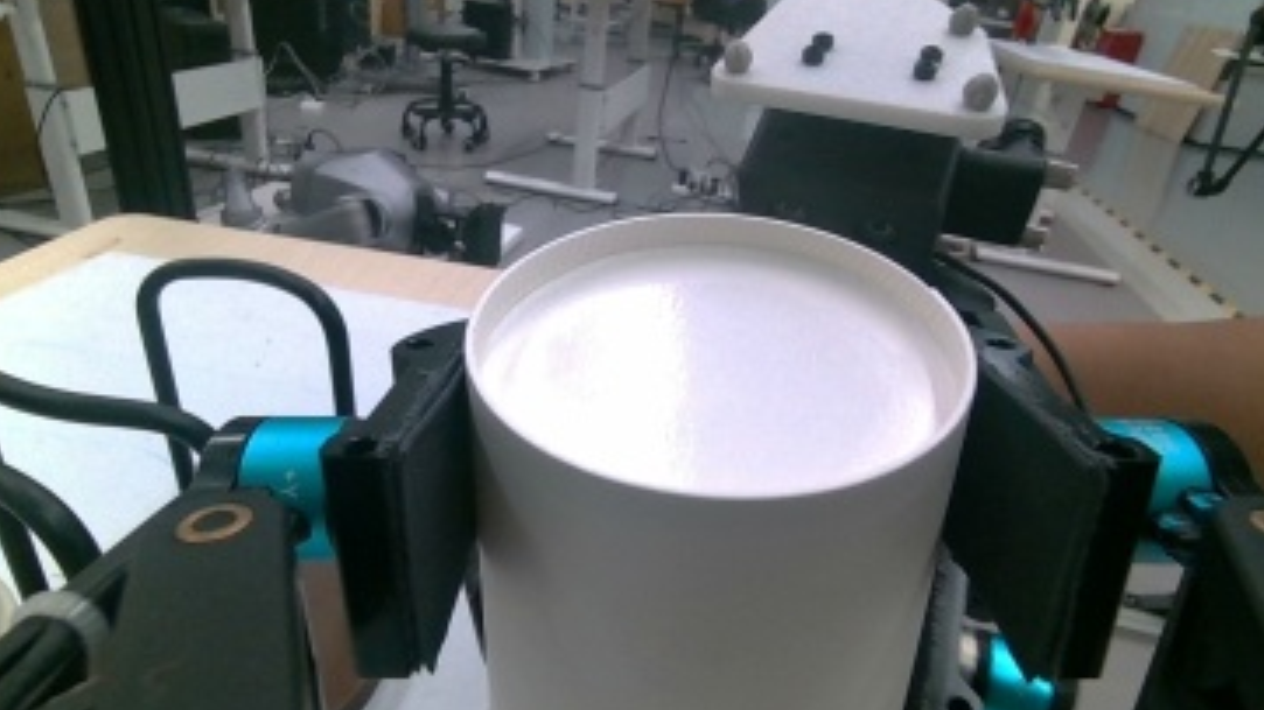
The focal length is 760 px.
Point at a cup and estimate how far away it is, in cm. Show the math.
Location: (716, 473)
Edge pixels: (481, 500), (943, 500)
Size in the image = 943 - 481 = 462 px
Real size ~ 5.1 cm
Depth = focal length * real size / size in the image = 760 * 5.1 / 462 = 8.4 cm
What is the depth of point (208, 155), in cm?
247.5
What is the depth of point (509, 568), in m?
0.09
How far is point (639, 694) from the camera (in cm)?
8.3
